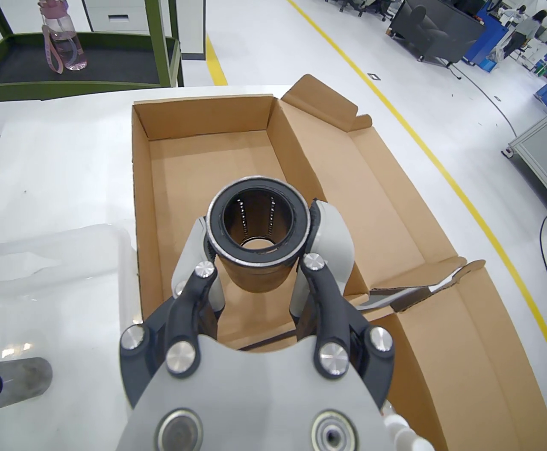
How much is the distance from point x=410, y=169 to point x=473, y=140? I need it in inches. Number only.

47.9

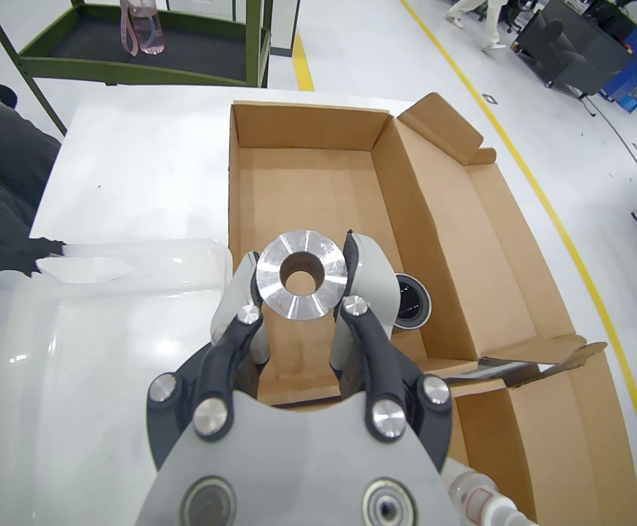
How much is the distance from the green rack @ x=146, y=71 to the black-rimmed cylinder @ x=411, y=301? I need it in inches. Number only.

32.5

